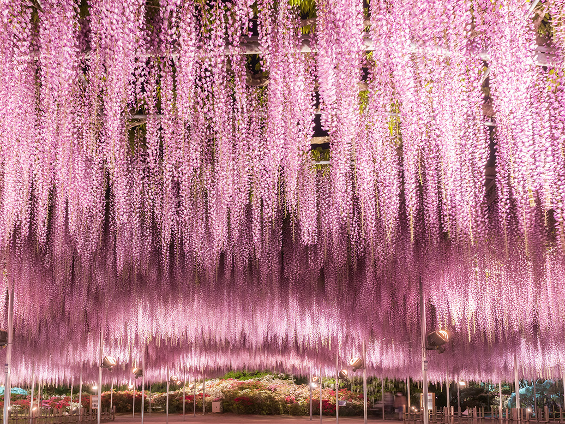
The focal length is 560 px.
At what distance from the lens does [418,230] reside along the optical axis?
11769 millimetres

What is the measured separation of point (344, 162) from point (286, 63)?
2.23m

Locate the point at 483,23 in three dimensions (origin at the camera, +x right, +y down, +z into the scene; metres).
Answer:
(1.79, -1.69, 5.41)

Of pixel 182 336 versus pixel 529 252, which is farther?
pixel 182 336

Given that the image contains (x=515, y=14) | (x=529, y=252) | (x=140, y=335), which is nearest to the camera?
(x=515, y=14)

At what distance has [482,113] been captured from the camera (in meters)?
7.47

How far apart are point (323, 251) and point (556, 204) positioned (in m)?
5.49

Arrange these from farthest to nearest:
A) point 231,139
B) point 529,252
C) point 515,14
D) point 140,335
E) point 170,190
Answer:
point 140,335
point 529,252
point 170,190
point 231,139
point 515,14

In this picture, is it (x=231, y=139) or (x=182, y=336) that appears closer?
(x=231, y=139)

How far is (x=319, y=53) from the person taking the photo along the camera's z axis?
579 cm

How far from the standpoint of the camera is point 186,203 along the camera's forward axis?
386 inches

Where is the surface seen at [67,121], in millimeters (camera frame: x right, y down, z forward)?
(-2728, -1146, 6988)

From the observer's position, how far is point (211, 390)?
30.1m

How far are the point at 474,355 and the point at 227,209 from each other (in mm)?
16365

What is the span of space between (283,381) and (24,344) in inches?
655

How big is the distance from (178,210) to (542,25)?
6.51 meters

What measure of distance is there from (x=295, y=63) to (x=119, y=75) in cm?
182

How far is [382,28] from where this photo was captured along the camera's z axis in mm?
5390

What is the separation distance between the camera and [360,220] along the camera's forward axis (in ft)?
38.1

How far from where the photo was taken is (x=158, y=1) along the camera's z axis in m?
5.99

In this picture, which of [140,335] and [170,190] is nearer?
[170,190]

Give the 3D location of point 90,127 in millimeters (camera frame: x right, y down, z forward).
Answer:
(-2623, -1143, 7537)

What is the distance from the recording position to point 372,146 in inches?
322
